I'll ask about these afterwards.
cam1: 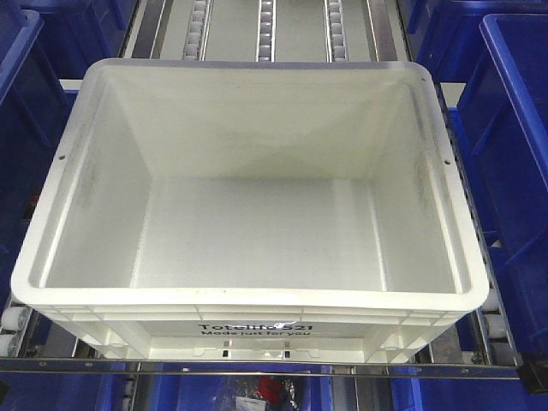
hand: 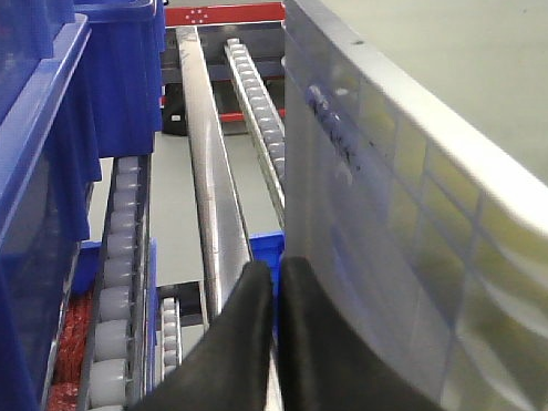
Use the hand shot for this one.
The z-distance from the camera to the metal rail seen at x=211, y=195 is 50.9 centimeters.
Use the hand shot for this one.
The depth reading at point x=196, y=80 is 79.7 centimeters.
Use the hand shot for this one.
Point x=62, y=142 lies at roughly 39.5 centimeters from the camera.
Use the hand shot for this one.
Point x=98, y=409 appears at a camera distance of 33.8 centimeters.
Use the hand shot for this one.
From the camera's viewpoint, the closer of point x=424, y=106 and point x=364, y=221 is point x=424, y=106.
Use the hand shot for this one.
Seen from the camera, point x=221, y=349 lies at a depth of 8.4 centimeters.
